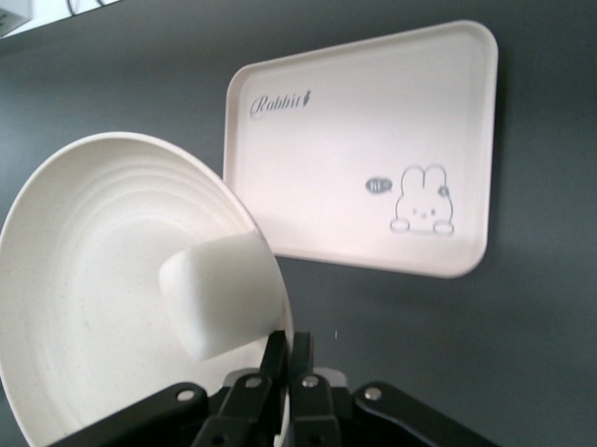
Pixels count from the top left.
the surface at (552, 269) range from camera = 30 cm
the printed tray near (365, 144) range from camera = 39 cm
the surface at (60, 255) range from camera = 21 cm
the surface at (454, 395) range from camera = 34 cm
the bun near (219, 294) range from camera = 14 cm
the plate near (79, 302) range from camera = 21 cm
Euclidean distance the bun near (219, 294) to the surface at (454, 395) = 29 cm
